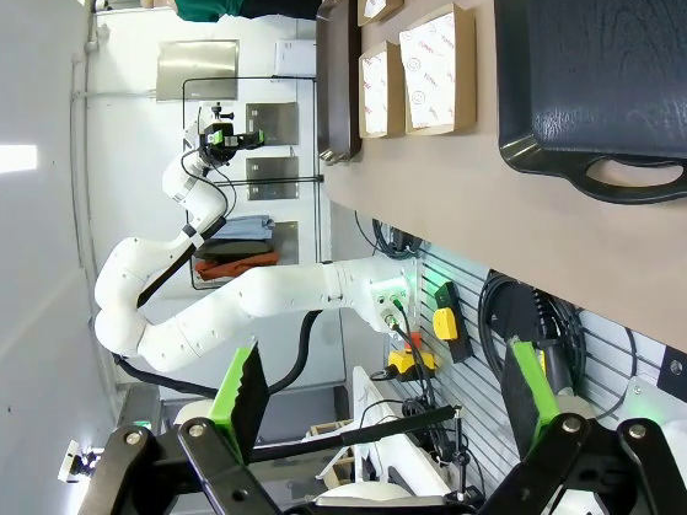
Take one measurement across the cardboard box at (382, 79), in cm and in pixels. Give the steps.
Real span ≈ 15.0 cm
Edges: (382, 43), (382, 137)
Span in the image = 137 − 43 = 94 px
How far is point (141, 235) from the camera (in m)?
4.01
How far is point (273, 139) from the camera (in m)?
4.33
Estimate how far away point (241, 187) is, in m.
4.33
